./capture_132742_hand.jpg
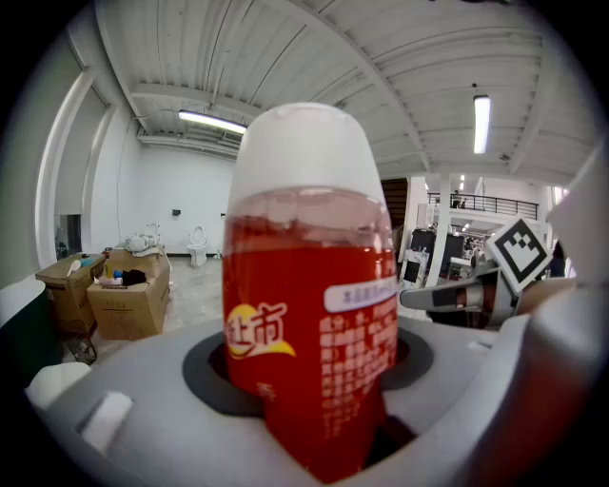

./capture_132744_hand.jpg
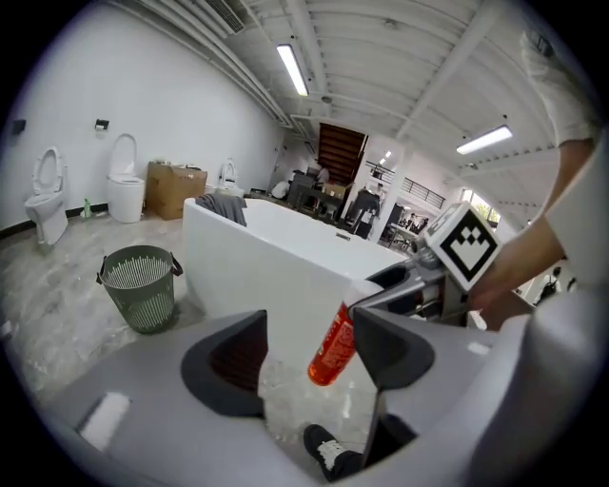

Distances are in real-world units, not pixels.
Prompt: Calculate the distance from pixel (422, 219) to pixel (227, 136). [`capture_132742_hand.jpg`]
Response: 17.1 feet

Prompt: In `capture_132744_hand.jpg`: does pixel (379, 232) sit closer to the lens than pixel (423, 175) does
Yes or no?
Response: yes

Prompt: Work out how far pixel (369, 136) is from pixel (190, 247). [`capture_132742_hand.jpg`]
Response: 13.0 feet

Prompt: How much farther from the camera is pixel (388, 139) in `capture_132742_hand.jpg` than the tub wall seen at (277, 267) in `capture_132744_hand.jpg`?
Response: 5.6 feet

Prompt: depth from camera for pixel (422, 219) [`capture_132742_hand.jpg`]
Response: 11.4 feet

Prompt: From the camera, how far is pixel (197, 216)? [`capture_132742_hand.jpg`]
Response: 9.1 feet

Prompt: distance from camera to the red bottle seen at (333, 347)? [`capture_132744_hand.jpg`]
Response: 0.6 feet

